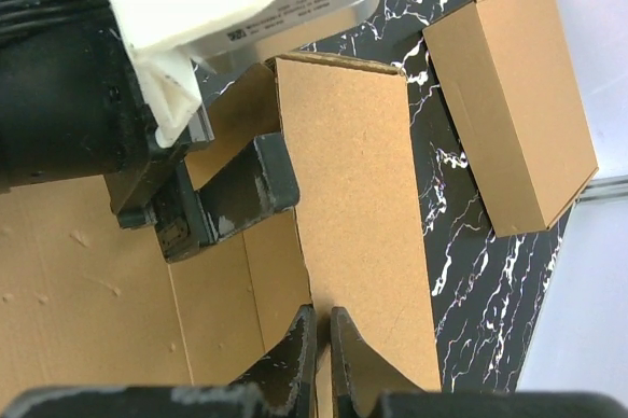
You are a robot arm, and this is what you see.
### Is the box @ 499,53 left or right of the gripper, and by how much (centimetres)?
It's 18.0 cm right.

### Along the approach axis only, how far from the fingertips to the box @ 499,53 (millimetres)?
Something like 361 mm.

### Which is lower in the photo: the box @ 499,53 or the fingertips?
The fingertips are lower in the photo.

